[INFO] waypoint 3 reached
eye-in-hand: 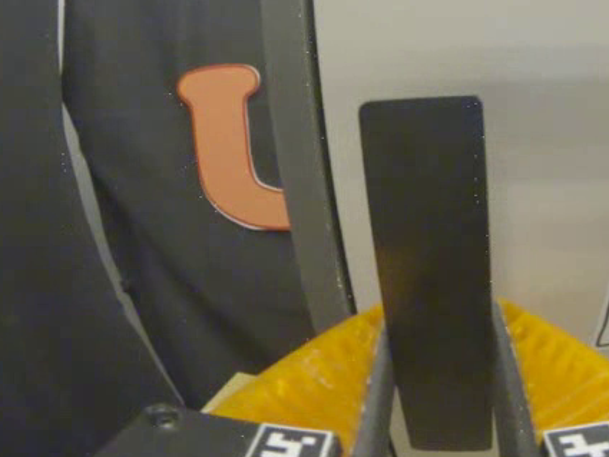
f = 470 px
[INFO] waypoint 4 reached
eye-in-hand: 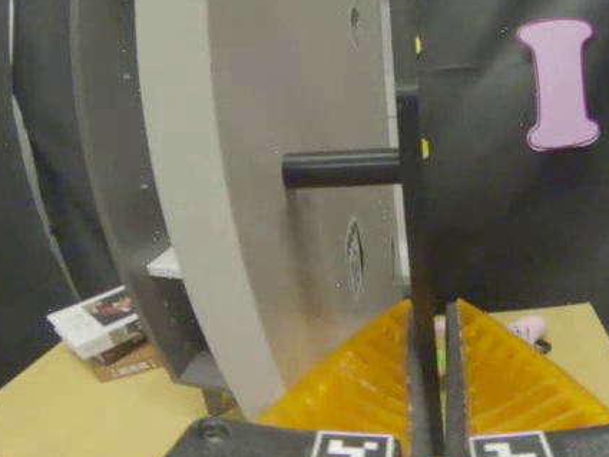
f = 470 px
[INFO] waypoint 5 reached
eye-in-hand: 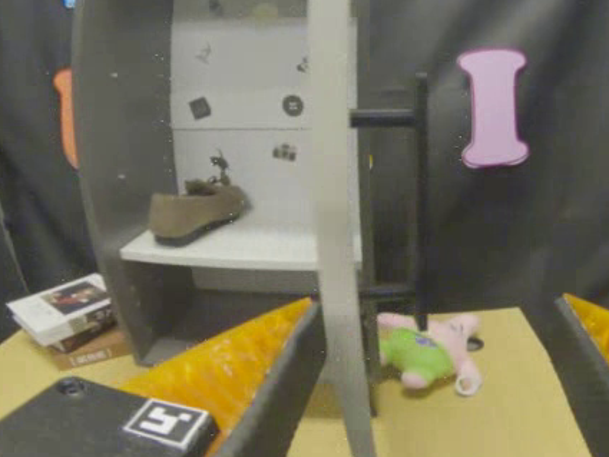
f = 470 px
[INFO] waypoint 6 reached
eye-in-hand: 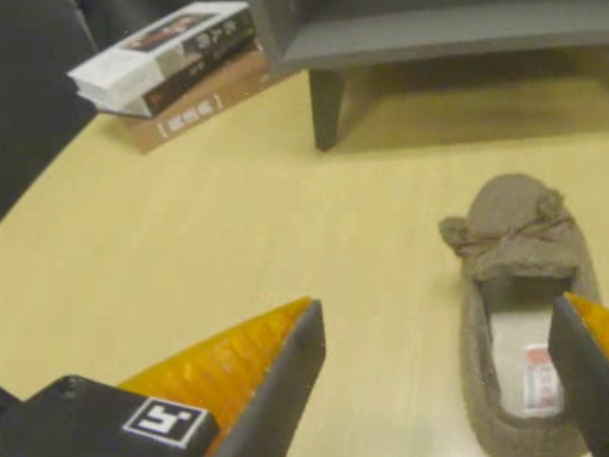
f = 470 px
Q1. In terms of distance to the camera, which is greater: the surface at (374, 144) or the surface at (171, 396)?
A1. the surface at (374, 144)

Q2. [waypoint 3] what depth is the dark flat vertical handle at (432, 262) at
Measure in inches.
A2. ~4.5 inches

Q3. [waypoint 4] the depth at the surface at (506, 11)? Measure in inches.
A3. ~25.4 inches

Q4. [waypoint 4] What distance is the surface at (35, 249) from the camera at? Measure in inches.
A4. ~42.7 inches

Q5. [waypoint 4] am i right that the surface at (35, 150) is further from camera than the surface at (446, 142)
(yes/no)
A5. yes

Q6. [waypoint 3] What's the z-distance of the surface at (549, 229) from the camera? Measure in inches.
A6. ~5.1 inches

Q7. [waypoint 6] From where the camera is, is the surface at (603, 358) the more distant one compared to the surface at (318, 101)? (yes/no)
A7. no

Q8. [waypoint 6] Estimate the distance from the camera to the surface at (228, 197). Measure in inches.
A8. ~18.4 inches

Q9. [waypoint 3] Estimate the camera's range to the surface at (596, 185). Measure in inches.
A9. ~4.7 inches

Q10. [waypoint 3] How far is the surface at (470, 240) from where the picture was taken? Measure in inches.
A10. ~4.2 inches

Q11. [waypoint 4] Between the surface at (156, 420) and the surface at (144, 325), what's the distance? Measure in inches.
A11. ~13.1 inches

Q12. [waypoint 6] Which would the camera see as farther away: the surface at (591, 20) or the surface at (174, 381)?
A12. the surface at (591, 20)

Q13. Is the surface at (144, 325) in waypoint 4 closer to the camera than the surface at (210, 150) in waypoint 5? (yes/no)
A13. yes

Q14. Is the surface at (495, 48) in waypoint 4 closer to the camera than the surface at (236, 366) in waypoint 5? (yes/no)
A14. no

